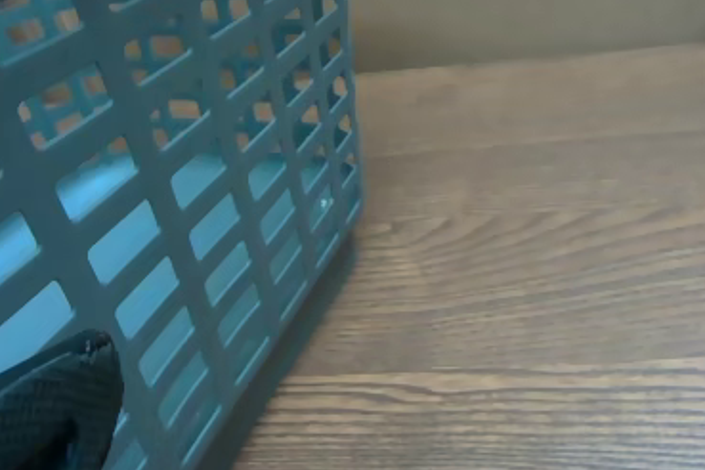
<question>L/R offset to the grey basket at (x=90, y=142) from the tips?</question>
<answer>Best guess: 9.1cm to the left.</answer>
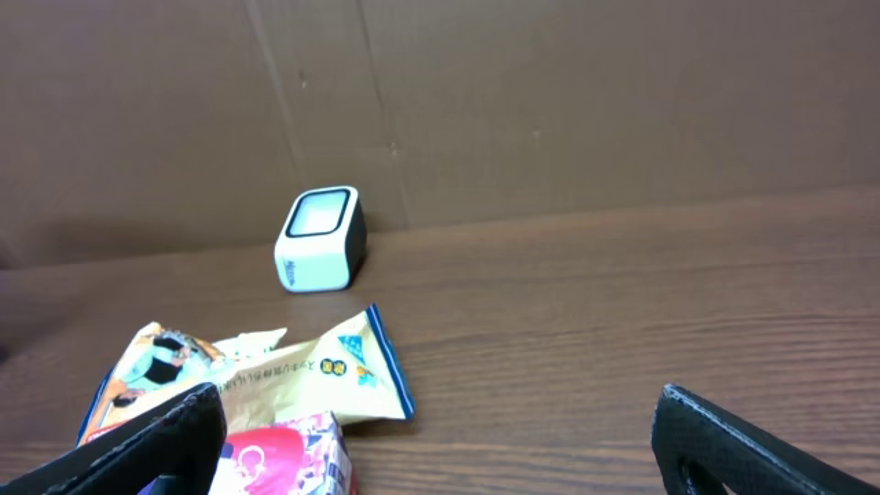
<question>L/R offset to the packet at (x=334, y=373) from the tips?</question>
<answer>Best guess: 7.2cm to the left.</answer>
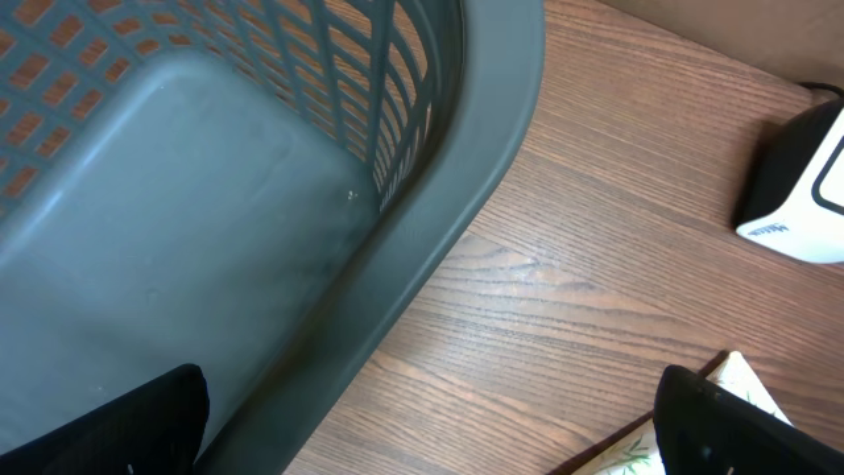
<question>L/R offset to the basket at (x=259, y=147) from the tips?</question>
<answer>Best guess: 14.0cm to the left.</answer>
